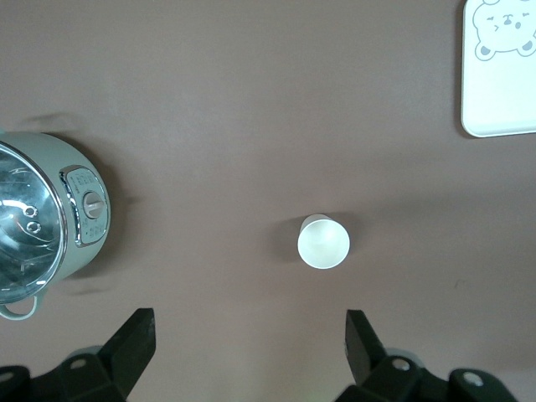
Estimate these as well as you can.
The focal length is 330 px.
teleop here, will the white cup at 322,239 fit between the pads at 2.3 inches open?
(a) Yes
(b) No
b
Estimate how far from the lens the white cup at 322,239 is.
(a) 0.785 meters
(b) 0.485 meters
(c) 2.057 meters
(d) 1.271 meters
b
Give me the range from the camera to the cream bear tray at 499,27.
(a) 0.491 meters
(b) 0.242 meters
a
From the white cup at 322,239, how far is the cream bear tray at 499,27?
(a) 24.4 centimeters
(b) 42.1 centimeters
b
